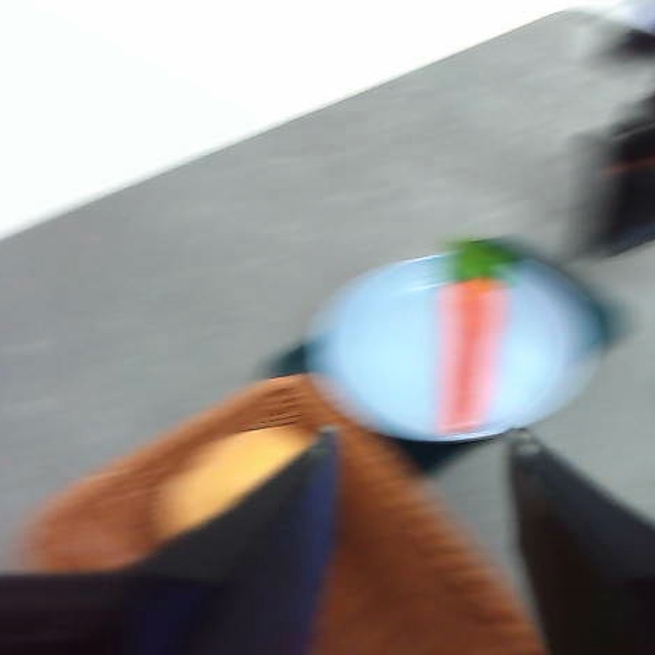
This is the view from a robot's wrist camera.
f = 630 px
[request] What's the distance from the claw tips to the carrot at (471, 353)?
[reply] About 0.377 metres straight-line.
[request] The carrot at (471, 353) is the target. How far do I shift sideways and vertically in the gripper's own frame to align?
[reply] It's 0.039 metres right and 0.129 metres down in the gripper's frame.
